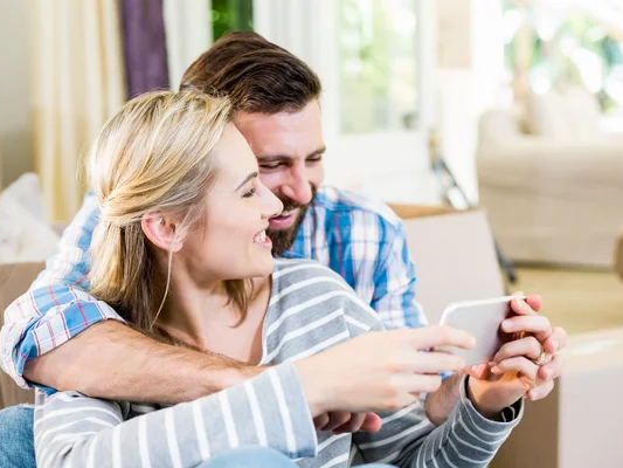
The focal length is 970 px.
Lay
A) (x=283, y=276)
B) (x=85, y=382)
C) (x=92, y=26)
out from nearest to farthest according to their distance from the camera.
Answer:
(x=85, y=382) < (x=283, y=276) < (x=92, y=26)

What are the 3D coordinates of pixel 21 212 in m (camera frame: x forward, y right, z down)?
(2.00, -0.60, -0.04)

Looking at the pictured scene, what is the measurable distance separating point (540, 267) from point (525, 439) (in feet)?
11.6

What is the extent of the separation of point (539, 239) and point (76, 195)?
103 inches

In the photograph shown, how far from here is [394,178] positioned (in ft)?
13.7

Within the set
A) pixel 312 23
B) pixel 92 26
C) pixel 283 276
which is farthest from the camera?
pixel 312 23

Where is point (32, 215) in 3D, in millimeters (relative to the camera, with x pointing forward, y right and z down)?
(2077, -598, -39)

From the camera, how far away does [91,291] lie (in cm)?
120

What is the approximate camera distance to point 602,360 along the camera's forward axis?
1.55 m

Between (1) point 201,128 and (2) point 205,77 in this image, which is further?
(2) point 205,77

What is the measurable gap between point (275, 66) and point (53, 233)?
29.2 inches

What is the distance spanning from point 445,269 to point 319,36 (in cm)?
201

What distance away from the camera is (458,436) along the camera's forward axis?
115 cm

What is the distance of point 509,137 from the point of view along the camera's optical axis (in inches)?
201

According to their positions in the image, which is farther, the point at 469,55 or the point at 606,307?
the point at 469,55

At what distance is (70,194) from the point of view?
315 centimetres

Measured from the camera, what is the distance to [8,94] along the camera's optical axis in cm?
334

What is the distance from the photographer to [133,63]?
10.4ft

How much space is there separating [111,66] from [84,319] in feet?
7.21

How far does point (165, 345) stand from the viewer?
3.54 ft

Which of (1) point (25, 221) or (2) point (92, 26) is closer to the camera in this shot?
(1) point (25, 221)

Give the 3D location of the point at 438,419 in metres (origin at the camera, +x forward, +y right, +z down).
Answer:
(1.24, 0.16, 0.24)

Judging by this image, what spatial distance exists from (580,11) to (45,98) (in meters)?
6.05
